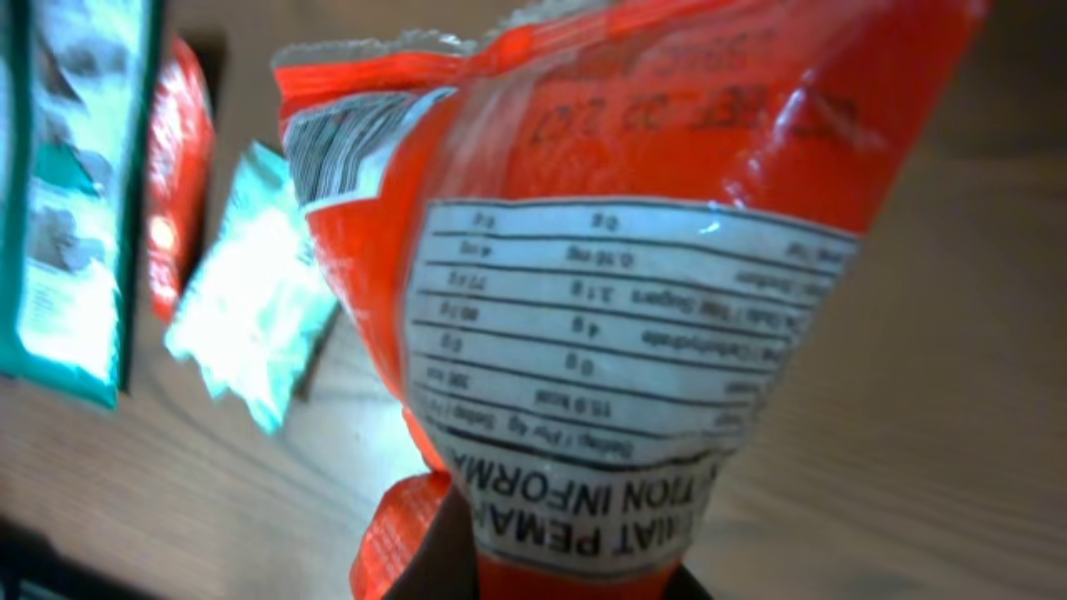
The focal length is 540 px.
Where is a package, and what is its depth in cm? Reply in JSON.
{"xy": [257, 305], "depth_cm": 27.4}
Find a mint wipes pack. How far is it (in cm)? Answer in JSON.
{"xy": [79, 42], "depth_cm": 28.0}
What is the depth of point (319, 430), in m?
0.31
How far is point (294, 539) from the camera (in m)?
0.33
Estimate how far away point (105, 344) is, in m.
0.32
